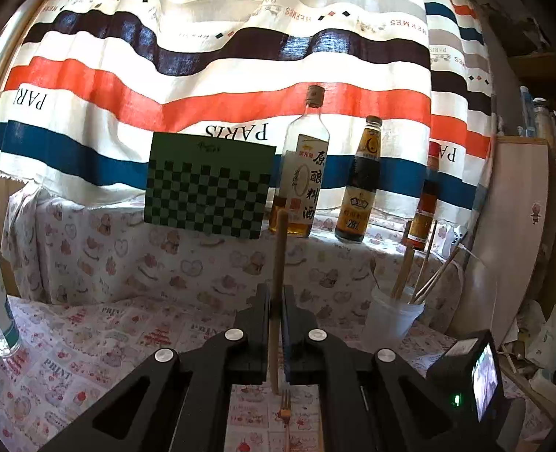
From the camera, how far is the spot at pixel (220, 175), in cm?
In this image, the depth of the spot at pixel (220, 175) is roughly 28.7 cm.
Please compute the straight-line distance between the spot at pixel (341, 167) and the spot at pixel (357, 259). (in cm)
The spot at pixel (341, 167) and the spot at pixel (357, 259) sit about 17.2 cm from each other.
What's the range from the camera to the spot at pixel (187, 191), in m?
The spot at pixel (187, 191) sits 0.286 m from the camera.
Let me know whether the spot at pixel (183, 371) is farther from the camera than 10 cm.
No
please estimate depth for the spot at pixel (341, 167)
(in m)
From the lens, the spot at pixel (341, 167) is about 0.405 m away.
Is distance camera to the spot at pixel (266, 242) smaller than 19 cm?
No
